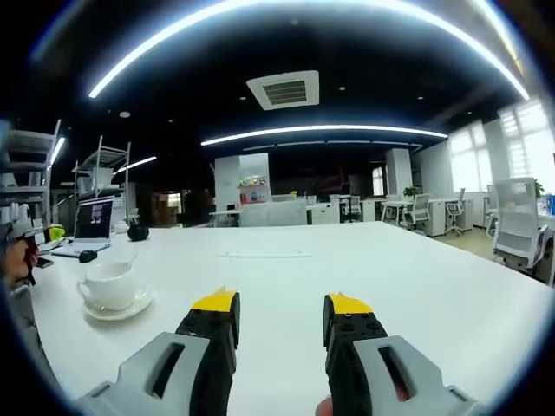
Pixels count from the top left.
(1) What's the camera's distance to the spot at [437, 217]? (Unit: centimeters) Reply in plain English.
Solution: Relative to the camera, the spot at [437, 217] sits at a depth of 282.7 cm.
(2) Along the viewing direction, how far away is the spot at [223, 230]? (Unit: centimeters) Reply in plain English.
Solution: From where the picture was taken, the spot at [223, 230] is about 109.2 cm away.
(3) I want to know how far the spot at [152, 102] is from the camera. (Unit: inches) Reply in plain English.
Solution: The estimated depth of the spot at [152, 102] from the camera is 79.0 in.
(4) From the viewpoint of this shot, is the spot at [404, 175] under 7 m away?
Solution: yes
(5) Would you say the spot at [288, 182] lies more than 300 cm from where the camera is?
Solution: yes
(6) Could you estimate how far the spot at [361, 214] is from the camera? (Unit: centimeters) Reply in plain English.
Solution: The camera sees the spot at [361, 214] at a depth of 505.4 cm.
